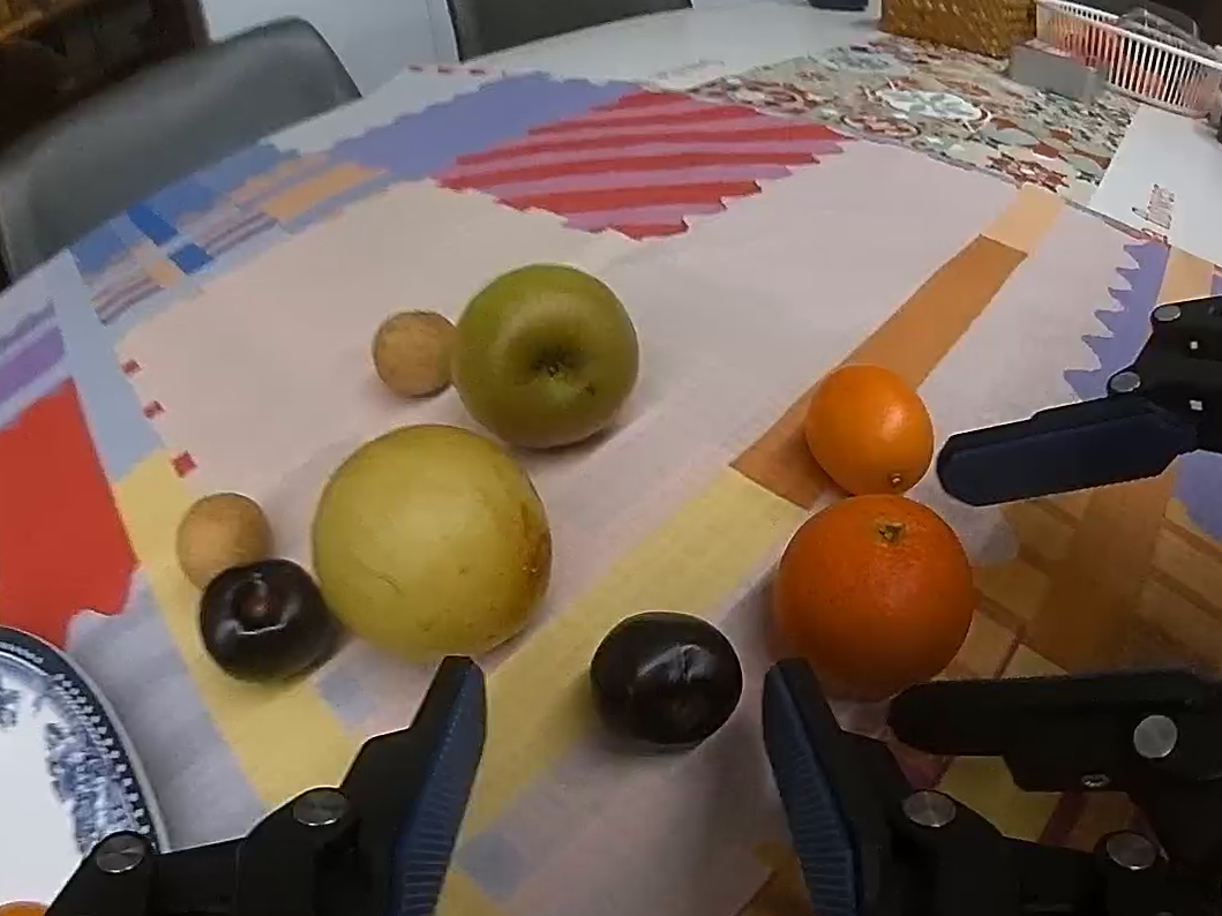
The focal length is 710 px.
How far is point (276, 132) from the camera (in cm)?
53.5
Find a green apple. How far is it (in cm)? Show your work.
Pixel: (546, 353)
Edge pixels: (478, 290), (611, 422)
Span in the image = √((611 − 478)² + (422 − 290)²) = 187 px
Physical span ≈ 4.8 cm
Distance = focal length × physical span ÷ span in the image = 710 × 4.8 ÷ 187 = 18.2 cm
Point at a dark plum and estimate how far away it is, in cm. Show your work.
Pixel: (666, 677)
Edge pixels: (590, 681), (742, 681)
Span in the image = 742 − 590 = 152 px
Physical span ≈ 2.7 cm
Distance = focal length × physical span ÷ span in the image = 710 × 2.7 ÷ 152 = 12.6 cm
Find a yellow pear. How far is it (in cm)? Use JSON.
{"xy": [430, 554], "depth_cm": 12.3}
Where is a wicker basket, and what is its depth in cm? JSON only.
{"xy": [954, 5], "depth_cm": 57.5}
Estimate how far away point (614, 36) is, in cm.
63.2
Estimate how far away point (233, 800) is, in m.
0.127
